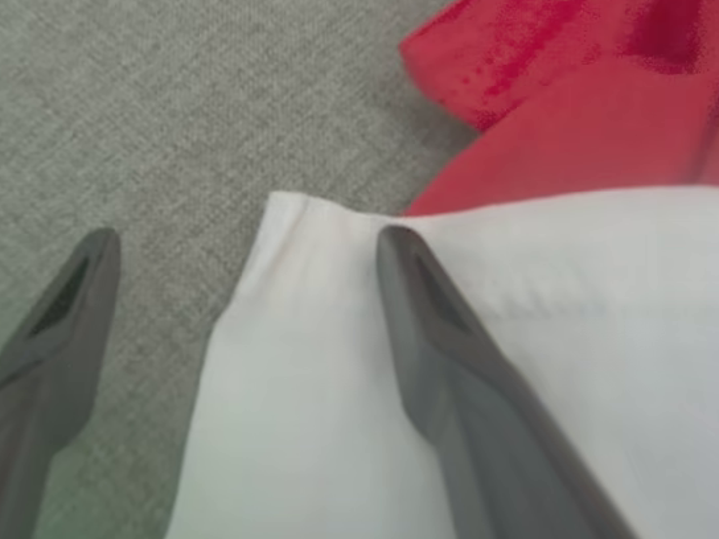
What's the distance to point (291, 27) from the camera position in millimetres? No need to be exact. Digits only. 158
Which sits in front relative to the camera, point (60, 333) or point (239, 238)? point (60, 333)
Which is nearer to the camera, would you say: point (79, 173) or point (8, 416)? point (8, 416)
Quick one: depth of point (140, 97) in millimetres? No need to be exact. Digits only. 145
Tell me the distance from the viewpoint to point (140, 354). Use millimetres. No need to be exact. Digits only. 123
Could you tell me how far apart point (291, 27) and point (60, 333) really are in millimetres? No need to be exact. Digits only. 107
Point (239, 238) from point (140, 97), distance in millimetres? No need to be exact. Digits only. 45
